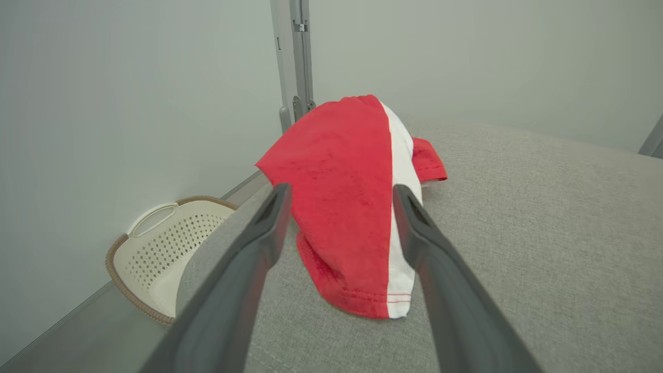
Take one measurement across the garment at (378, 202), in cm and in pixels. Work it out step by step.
Physical span ≈ 16.5 cm
Edge pixels: (296, 243), (445, 170)
Span in pixels = √((445 - 296)² + (243 - 170)²) = 166 px
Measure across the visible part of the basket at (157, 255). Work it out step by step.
Physical span ≈ 25.1 cm
Edge pixels: (131, 302), (191, 197)
Span in pixels = √((191 - 131)² + (302 - 197)²) = 121 px
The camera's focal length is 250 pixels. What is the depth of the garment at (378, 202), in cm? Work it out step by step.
Depth = focal length × physical span / span in pixels = 250 × 16.5 / 166 = 24.8 cm
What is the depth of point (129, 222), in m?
0.517
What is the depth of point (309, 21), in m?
0.821
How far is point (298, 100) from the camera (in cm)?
99.5
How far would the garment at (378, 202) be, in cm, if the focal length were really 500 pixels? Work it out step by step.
Depth = focal length × physical span / span in pixels = 500 × 16.5 / 166 = 49.7 cm
